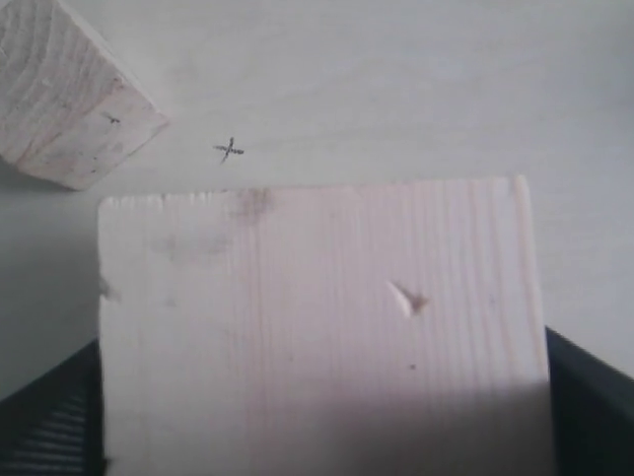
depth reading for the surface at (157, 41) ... 17.8 cm
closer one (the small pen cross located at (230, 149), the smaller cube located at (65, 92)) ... the smaller cube
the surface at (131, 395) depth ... 9.0 cm
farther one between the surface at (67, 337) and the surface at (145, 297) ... the surface at (67, 337)
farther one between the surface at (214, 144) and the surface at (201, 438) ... the surface at (214, 144)
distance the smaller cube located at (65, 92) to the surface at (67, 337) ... 8.3 cm
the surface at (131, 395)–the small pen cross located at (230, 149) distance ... 10.3 cm
